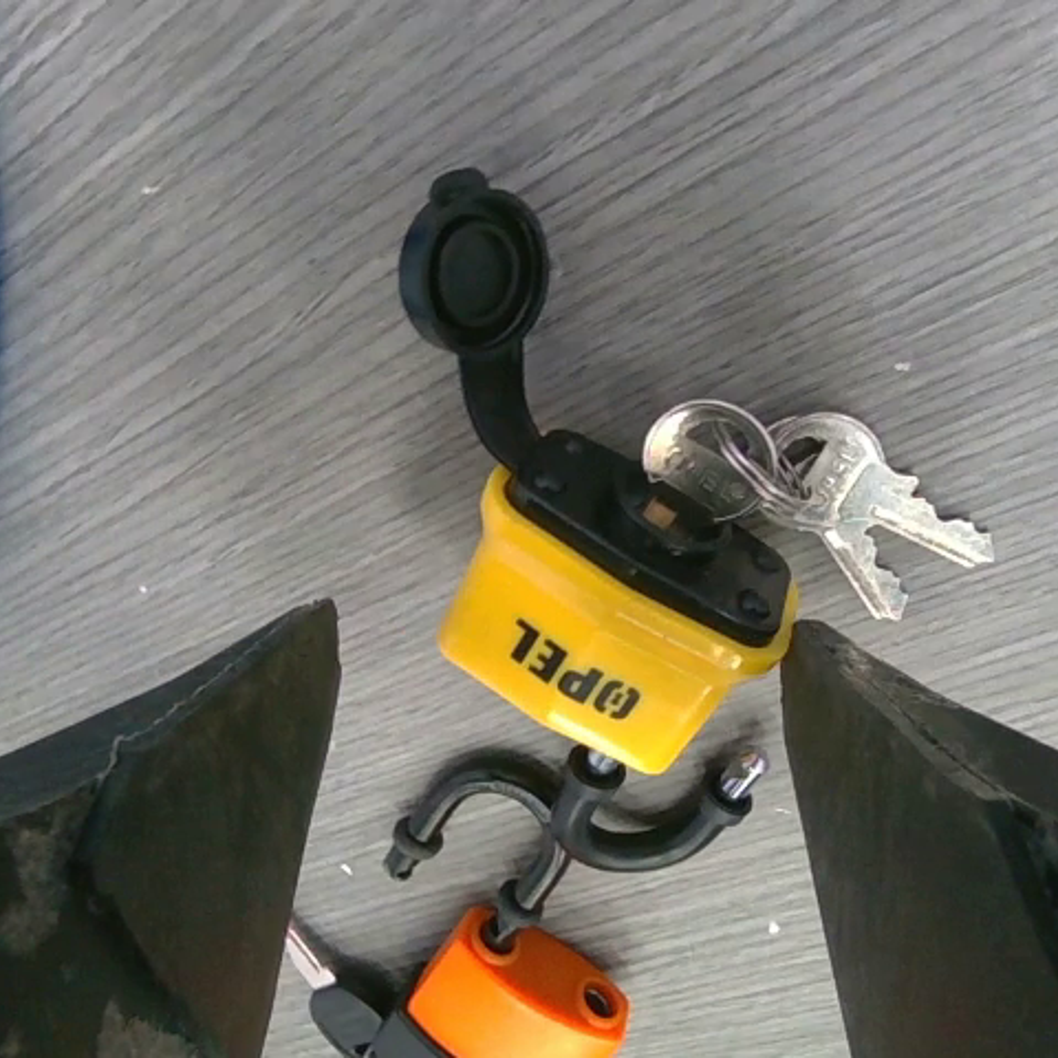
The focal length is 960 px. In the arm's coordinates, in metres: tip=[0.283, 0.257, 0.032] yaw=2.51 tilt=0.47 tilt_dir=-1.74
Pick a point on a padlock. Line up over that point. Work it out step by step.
Padlock: pixel (624, 605)
Going straight down, the gripper lands at: (550, 639)
Error right in the picture ≈ 0.013 m
Error up in the picture ≈ 0.013 m
Picture right, in the arm's axes = (cos(yaw), sin(yaw)) = (cos(2.51), sin(2.51)) = (-0.807, 0.590)
Picture up, in the arm's axes = (-sin(yaw), cos(yaw)) = (-0.590, -0.807)
Move = error right * picture right + error up * picture up = 0.013 * (-0.807, 0.590) + 0.013 * (-0.590, -0.807) = (-0.018, -0.003) m
Goal = tip + move = (0.283, 0.257) + (-0.018, -0.003) = (0.265, 0.254) m
Distance to move = sqrt((-0.018)^2 + (-0.003)^2) = 0.018 m
Lined up before moving (within 0.02 m)? 0.018 < 0.02, so yes
